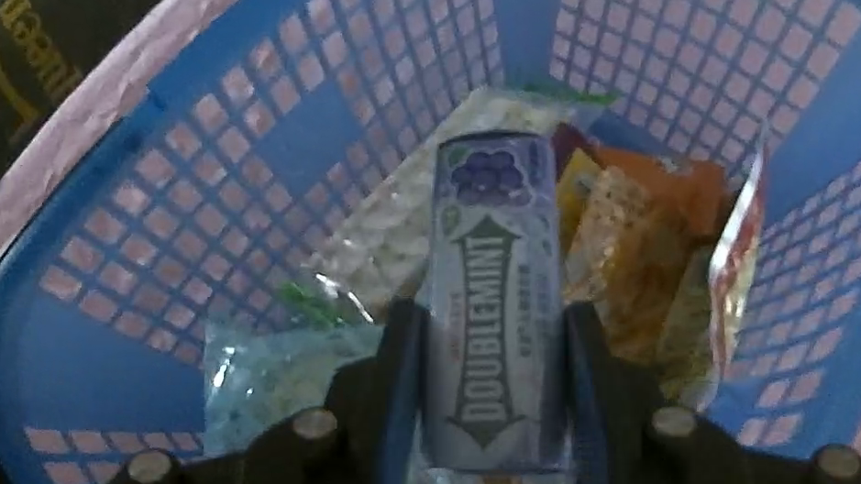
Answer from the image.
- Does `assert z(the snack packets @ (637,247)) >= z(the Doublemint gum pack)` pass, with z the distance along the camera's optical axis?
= yes
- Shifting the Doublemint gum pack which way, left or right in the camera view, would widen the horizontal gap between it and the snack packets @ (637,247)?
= left
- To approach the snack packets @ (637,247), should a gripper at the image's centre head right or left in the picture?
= right
